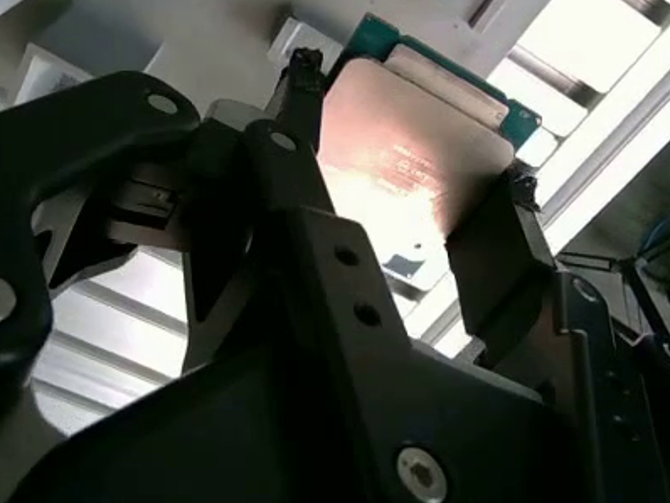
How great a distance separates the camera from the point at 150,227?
105mm

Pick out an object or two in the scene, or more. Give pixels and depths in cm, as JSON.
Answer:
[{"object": "cpu", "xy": [396, 155], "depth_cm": 14.1}]

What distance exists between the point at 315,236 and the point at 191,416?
0.095 feet

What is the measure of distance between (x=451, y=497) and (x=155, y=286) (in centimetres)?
27.5

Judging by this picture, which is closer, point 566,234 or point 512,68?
point 512,68

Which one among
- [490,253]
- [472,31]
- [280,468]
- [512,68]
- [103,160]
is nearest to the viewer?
[280,468]

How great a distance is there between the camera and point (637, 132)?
26.3 centimetres

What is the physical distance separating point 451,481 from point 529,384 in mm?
42

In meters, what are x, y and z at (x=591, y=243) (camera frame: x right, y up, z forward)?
(0.525, 0.018, 1.354)

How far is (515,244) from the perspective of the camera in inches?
5.26

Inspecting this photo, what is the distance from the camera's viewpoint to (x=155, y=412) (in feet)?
0.221

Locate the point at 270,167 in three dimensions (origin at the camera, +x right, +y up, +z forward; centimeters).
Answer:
(-1.0, 1.3, 10.0)

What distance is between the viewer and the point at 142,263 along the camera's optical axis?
1.027ft

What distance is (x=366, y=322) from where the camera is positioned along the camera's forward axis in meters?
0.082

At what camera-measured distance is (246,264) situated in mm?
95

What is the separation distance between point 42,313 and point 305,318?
2.8 centimetres

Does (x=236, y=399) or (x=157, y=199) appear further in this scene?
(x=157, y=199)

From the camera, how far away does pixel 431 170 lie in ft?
0.471
